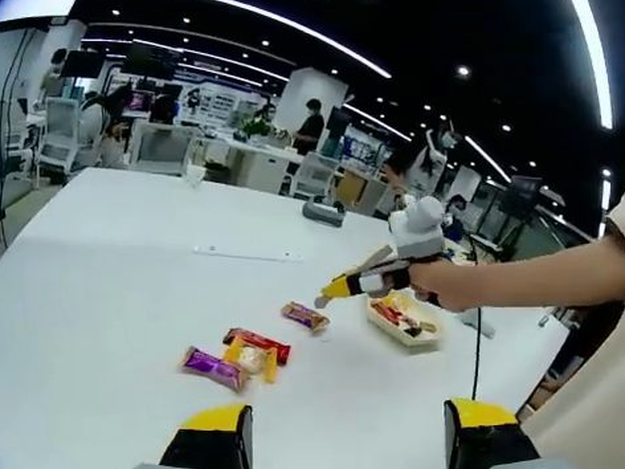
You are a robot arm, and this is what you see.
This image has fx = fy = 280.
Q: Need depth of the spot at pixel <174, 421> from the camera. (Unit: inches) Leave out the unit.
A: 8.7
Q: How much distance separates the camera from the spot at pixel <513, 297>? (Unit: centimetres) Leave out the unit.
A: 27.3
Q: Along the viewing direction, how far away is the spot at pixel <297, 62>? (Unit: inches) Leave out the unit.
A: 204.3
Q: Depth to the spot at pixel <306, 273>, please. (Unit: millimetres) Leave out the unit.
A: 650
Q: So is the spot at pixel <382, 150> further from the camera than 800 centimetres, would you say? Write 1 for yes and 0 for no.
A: 0
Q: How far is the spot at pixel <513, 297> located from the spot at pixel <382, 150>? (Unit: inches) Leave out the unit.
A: 230.7
